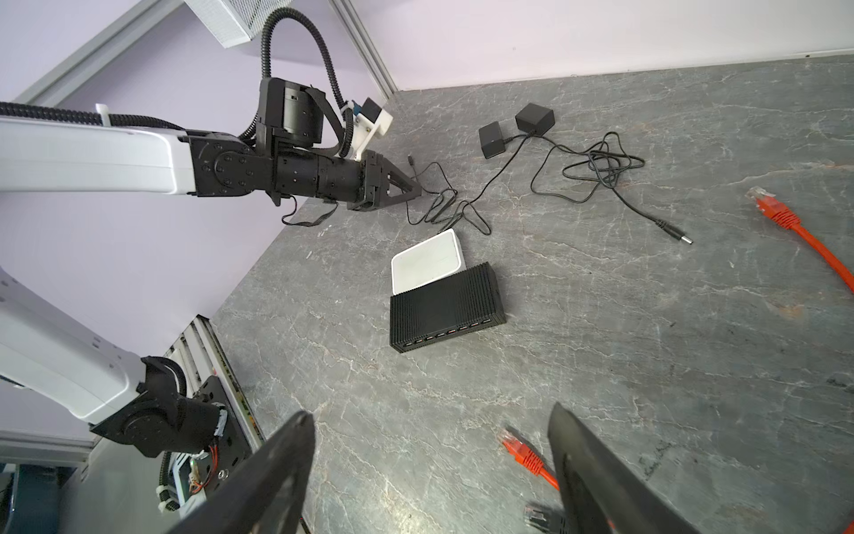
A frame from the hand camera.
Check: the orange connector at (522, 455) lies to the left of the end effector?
no
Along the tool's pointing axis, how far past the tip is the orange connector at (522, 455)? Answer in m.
0.097 meters
